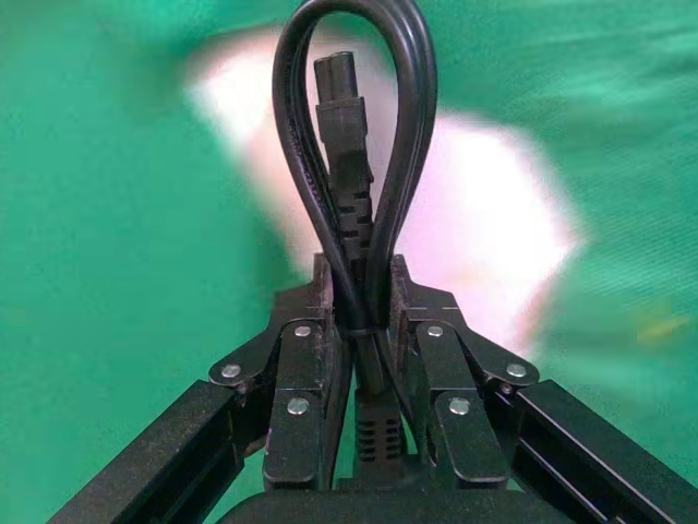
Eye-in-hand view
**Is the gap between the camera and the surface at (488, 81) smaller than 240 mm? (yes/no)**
yes

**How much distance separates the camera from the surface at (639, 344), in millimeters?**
roughly 189 mm

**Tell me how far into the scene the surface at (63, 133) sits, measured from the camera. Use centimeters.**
roughly 26.3 cm

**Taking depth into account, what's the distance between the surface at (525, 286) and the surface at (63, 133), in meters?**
roughly 0.257 m

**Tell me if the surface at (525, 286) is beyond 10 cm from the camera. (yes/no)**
yes

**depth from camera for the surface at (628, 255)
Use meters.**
roughly 0.182 m

